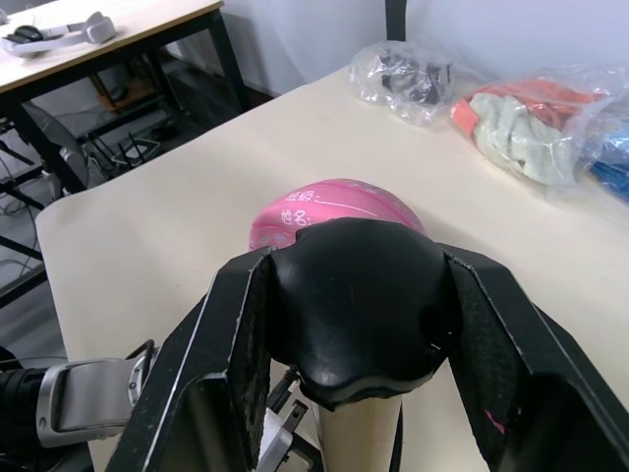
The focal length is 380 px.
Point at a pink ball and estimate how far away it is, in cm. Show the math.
Location: (319, 202)
Opposite edges: (256, 218), (404, 204)
Size in pixels = sqrt((404 - 256)^2 + (218 - 204)^2) = 149 px
Actual size: about 14.2 cm
Depth = focal length * actual size / size in pixels = 380 * 14.2 / 149 = 36.2 cm
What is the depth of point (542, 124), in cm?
50.1
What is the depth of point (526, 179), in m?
0.505
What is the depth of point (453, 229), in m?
0.475
